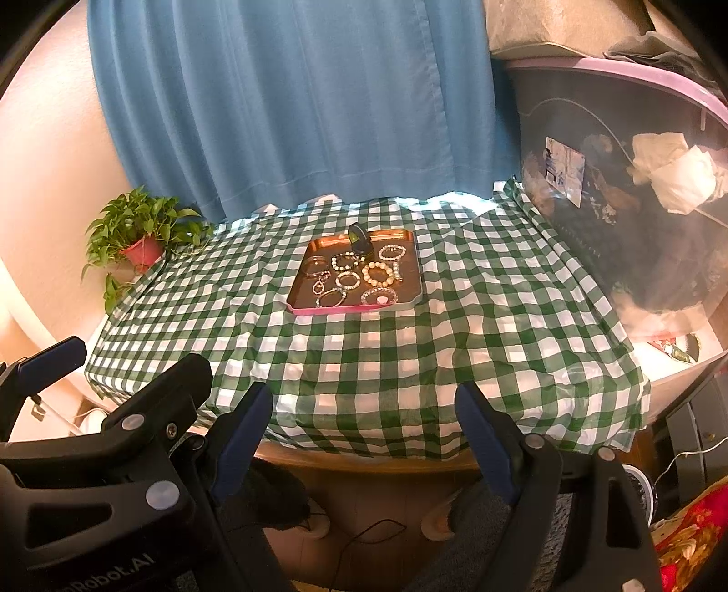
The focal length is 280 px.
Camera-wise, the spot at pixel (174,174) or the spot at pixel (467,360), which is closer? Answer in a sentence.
Between the spot at pixel (174,174) and the spot at pixel (467,360), the one more in the foreground is the spot at pixel (467,360).
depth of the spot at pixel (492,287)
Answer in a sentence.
The camera depth at the spot at pixel (492,287) is 468 millimeters.
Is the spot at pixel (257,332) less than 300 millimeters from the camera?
no
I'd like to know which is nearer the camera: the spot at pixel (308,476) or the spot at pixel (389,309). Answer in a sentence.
Between the spot at pixel (308,476) and the spot at pixel (389,309), the one that comes first in depth is the spot at pixel (389,309).
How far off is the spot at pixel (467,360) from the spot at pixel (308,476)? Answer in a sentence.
The Euclidean distance from the spot at pixel (308,476) to the spot at pixel (467,360) measures 652 millimeters.
